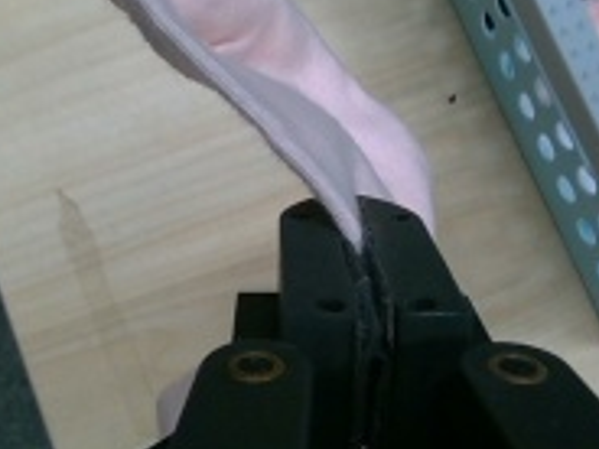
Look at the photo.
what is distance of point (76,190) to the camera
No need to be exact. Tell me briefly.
Looking through the camera, point (76,190) is about 25 cm away.
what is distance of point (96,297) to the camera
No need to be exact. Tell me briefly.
Looking through the camera, point (96,297) is about 24 cm away.
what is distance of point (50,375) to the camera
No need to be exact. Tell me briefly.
Looking through the camera, point (50,375) is about 24 cm away.
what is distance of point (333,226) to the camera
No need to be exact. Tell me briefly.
Looking through the camera, point (333,226) is about 12 cm away.
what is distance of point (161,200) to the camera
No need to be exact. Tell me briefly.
Looking through the camera, point (161,200) is about 25 cm away.
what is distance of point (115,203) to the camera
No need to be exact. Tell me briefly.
Looking through the camera, point (115,203) is about 25 cm away.
